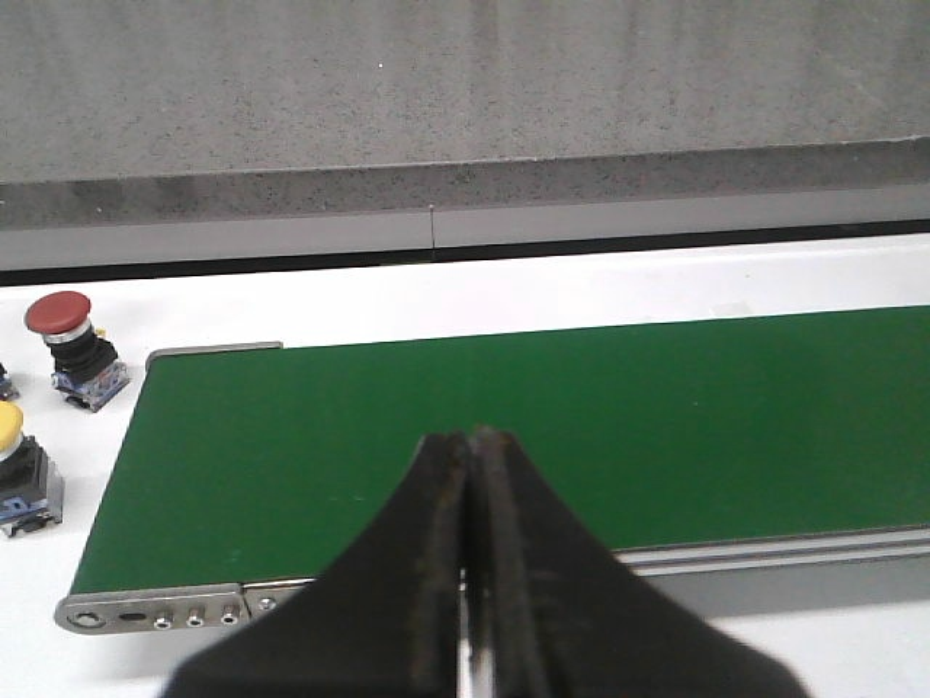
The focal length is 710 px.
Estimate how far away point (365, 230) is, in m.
0.586
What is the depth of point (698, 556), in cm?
32.6
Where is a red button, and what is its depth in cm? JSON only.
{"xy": [55, 313], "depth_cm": 44.5}
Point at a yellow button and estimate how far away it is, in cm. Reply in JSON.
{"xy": [10, 415], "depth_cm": 38.2}
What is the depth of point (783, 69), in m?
0.654
